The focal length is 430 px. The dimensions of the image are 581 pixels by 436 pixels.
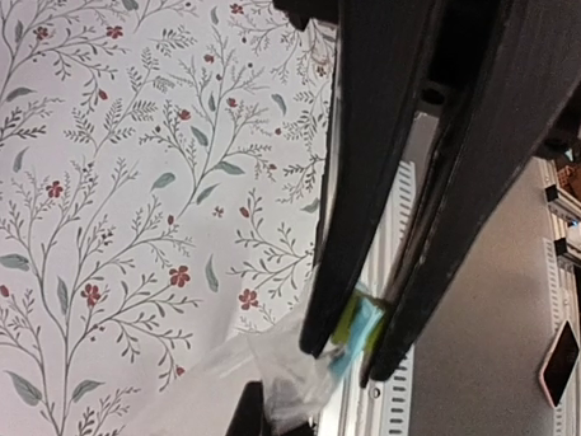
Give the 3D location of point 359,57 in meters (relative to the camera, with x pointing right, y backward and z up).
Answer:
(0.012, -0.069, 0.027)

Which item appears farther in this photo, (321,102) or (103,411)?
(321,102)

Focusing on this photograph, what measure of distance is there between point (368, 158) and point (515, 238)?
64.2cm

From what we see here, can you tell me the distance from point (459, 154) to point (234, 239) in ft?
1.052

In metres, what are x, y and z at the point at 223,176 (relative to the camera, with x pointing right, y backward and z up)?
(-0.062, -0.392, 0.038)

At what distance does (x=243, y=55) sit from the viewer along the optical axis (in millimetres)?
455

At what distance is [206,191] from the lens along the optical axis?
0.378 metres

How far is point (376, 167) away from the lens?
7.3 cm

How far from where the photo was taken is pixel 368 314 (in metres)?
0.075

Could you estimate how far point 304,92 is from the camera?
1.585 feet

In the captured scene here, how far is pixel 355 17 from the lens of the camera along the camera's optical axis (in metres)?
0.068

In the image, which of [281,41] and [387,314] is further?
[281,41]

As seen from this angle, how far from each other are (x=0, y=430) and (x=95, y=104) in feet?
0.913

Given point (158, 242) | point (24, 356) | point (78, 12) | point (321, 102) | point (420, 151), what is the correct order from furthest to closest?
point (420, 151) > point (321, 102) > point (78, 12) > point (158, 242) > point (24, 356)

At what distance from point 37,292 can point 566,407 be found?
74.0 cm

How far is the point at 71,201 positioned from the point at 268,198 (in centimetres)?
18.0

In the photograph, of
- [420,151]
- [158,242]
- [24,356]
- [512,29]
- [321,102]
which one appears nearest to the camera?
[512,29]

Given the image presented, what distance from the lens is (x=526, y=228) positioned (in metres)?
0.648

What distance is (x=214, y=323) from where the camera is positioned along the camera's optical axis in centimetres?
34.3

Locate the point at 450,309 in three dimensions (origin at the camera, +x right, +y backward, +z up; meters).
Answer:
(0.190, -0.487, -0.111)

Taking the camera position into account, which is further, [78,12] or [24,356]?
[78,12]

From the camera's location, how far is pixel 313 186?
1.452ft

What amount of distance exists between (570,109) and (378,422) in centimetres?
36.9
